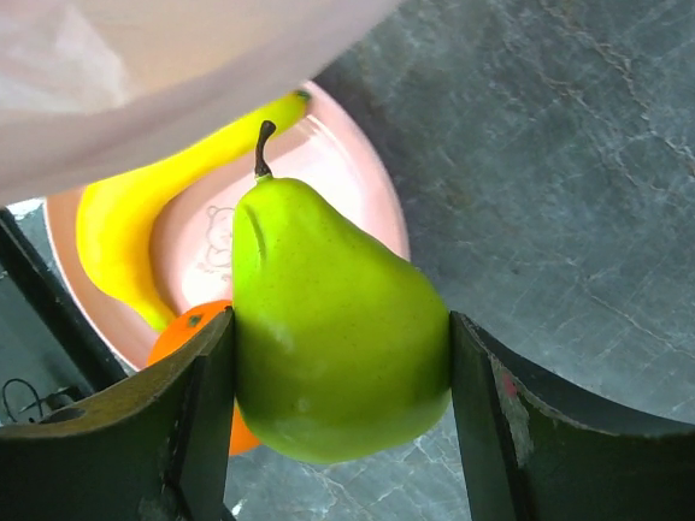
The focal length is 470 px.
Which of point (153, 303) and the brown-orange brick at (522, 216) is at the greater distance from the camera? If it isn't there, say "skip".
skip
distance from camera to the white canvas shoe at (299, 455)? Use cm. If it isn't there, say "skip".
skip
Find the shiny green pear. Give the pixel, then the depth in cm. If it isn't there, say "skip".
(333, 336), 12.5 centimeters
